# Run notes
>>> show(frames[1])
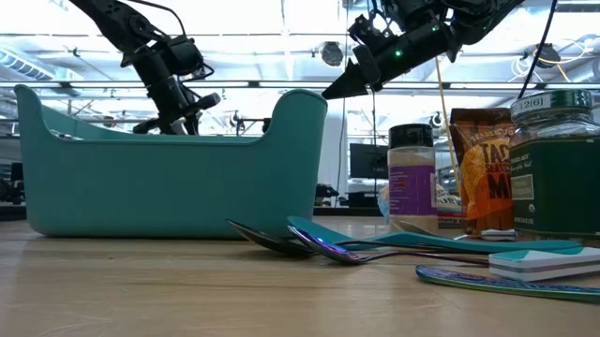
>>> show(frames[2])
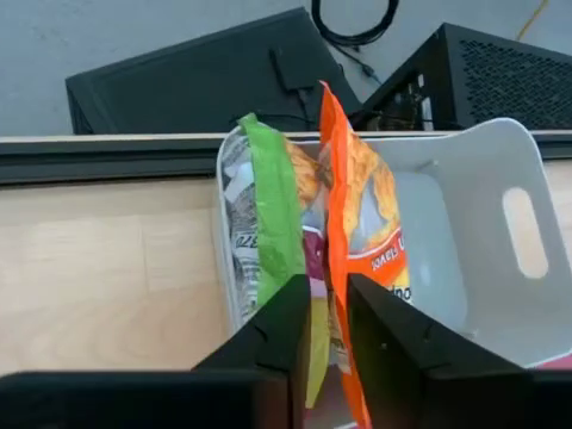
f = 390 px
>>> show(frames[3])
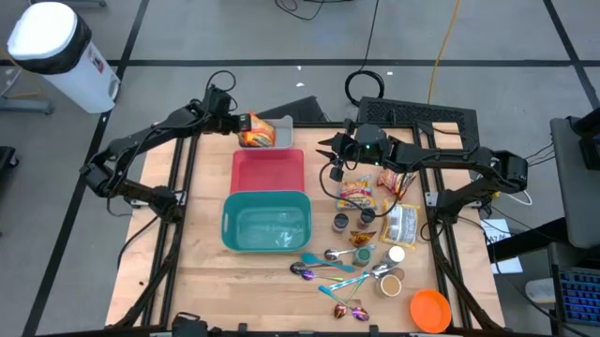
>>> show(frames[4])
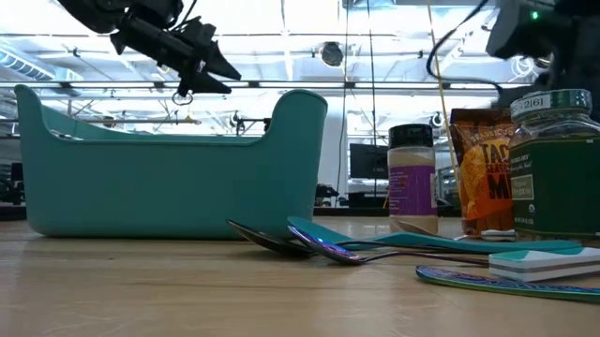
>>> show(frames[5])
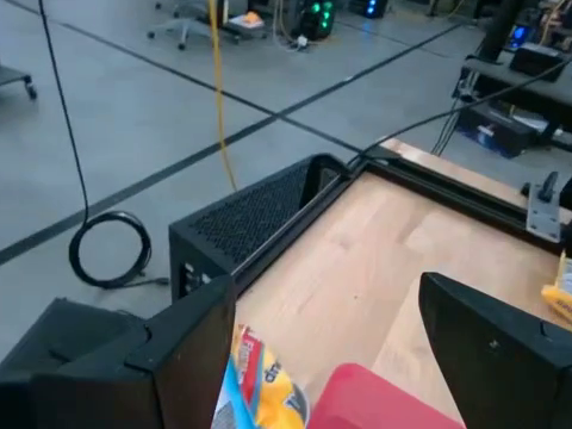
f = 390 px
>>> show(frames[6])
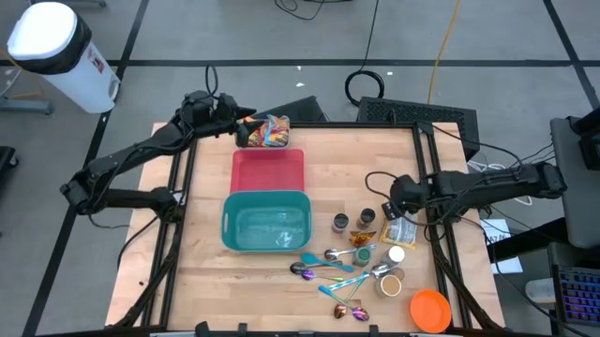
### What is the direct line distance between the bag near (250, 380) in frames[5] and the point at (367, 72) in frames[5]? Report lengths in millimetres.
4303

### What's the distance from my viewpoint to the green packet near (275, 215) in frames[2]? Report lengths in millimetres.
119

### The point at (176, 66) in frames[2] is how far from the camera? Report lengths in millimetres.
647

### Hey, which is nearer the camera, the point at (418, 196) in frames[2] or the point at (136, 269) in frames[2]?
point at (136, 269) in frames[2]

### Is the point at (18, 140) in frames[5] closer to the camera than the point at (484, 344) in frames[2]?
no

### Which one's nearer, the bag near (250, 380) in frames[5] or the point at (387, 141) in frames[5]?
bag near (250, 380) in frames[5]

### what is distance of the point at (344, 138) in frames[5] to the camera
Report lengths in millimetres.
2781

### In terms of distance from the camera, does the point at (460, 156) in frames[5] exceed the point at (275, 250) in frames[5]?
yes

